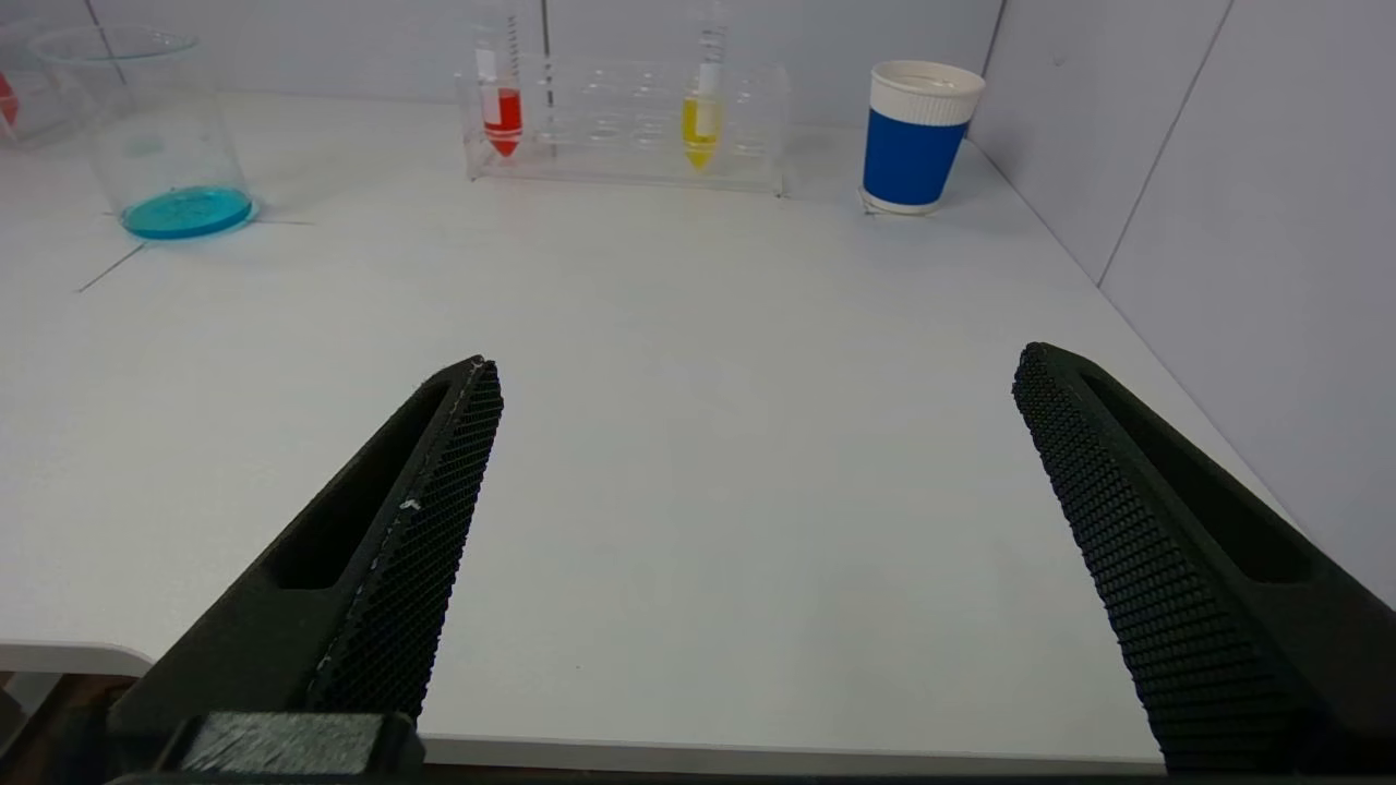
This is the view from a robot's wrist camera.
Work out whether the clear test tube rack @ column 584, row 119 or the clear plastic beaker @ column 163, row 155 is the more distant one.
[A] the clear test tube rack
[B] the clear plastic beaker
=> A
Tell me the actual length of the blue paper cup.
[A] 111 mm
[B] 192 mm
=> A
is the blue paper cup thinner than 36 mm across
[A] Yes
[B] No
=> B
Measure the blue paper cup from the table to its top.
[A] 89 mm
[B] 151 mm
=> A
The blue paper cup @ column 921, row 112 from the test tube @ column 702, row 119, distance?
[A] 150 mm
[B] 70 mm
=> A
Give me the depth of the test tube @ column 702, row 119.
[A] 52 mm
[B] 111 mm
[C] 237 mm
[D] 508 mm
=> D
